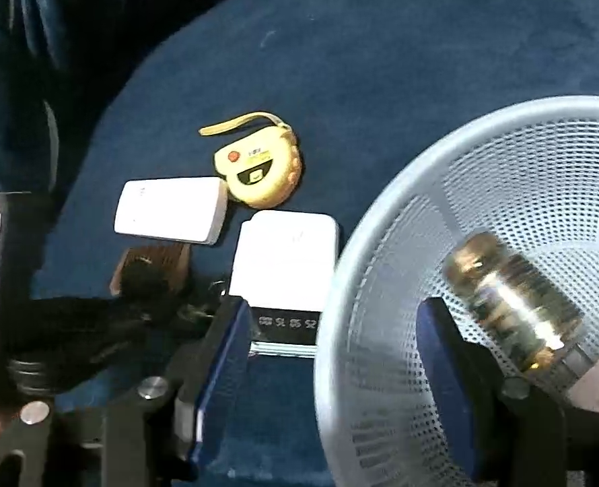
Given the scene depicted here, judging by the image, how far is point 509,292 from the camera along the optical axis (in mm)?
188

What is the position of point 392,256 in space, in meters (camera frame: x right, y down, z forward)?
(0.049, 0.007, 0.215)

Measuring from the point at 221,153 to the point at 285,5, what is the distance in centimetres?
24.1

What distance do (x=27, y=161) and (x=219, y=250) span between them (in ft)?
1.00

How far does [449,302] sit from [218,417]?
0.18 meters

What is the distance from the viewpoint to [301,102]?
1.219 feet

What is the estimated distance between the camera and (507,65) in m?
0.29

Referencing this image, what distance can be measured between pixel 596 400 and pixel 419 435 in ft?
0.33

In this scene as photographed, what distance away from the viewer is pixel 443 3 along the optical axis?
1.139 feet

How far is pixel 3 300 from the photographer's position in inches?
6.19

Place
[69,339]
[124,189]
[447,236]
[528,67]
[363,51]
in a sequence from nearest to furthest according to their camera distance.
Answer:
[69,339] < [447,236] < [528,67] < [363,51] < [124,189]

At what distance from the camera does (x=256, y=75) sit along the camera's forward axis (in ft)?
1.37

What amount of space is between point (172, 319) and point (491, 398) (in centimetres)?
25.8

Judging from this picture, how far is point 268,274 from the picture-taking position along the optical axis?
0.27 metres

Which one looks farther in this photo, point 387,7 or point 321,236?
point 387,7

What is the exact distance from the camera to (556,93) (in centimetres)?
25.9

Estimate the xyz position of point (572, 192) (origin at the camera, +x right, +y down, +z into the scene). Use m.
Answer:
(0.170, -0.029, 0.216)

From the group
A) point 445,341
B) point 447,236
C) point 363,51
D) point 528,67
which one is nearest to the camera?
point 445,341

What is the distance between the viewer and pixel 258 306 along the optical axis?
264 millimetres

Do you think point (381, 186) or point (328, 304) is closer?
point (328, 304)

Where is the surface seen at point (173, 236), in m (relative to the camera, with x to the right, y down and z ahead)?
(-0.110, -0.005, 0.352)

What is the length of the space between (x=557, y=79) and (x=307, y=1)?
31.3cm
